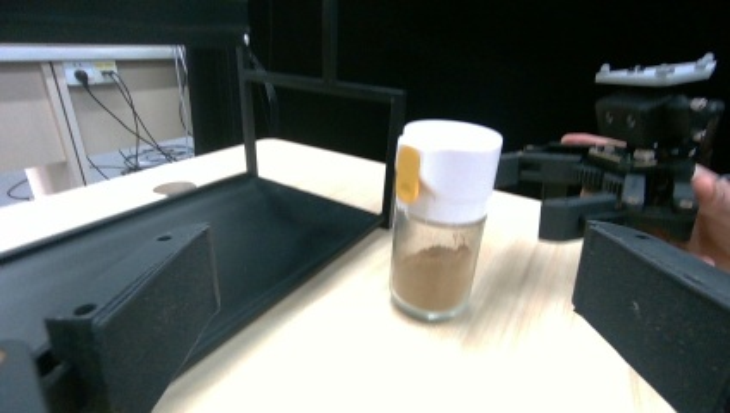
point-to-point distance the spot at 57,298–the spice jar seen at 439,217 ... 0.257 metres
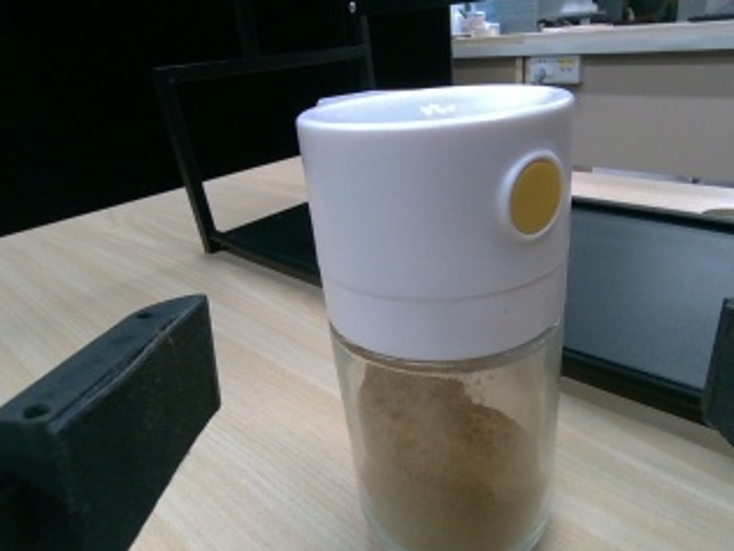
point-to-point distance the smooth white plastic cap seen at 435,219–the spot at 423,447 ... 0.063 metres
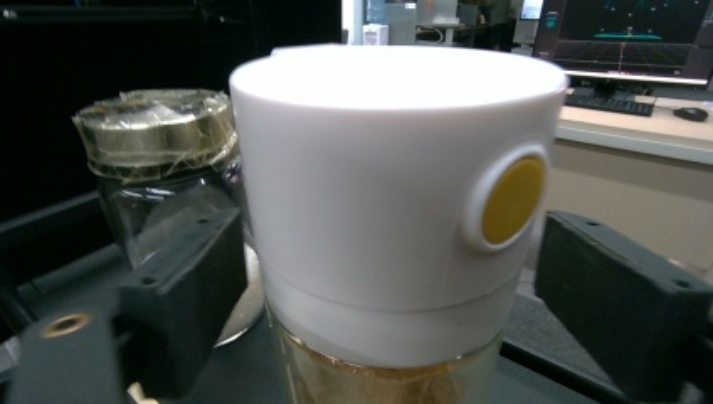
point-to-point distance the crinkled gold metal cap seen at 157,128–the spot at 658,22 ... 1.897 metres
